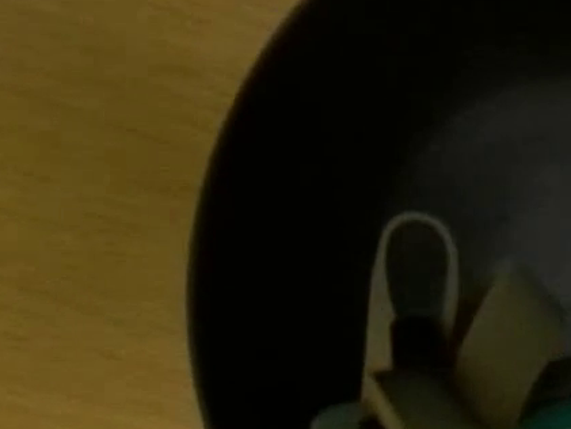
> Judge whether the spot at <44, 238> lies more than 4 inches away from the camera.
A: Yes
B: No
A
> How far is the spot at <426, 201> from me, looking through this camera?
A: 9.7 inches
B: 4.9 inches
A
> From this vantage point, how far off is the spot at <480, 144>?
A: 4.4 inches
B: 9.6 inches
B
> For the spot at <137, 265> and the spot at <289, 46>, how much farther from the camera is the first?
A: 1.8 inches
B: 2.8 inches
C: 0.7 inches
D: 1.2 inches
B
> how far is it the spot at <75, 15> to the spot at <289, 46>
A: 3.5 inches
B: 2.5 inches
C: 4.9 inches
A
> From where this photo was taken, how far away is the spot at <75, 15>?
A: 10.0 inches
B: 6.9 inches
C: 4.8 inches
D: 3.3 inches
A
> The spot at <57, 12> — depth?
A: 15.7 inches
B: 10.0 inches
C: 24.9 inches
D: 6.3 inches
B
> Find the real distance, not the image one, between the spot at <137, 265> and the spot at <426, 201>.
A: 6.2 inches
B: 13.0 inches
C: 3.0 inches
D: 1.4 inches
C
